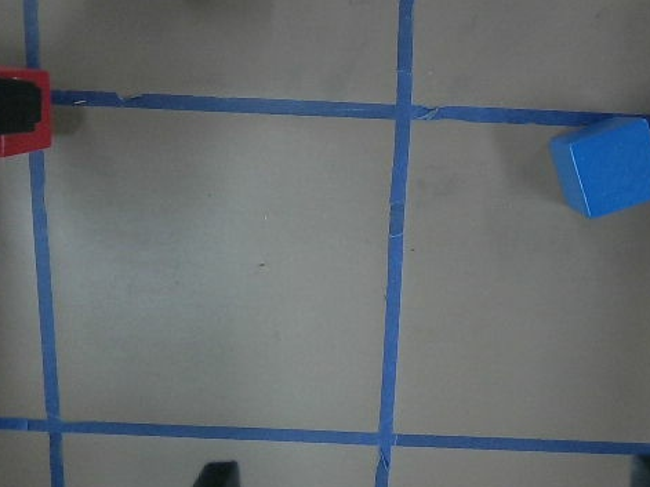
Of the two ends of the x-interval covering the blue block at <609, 167> and the red block at <11, 145>, which, right or left, is set by the blue block at <609, 167>?
=> right
If the arms must not cross, with one working from the image's left and the other from its right, which object goes to the left arm, the red block at <11, 145> or the blue block at <609, 167>?
=> the red block
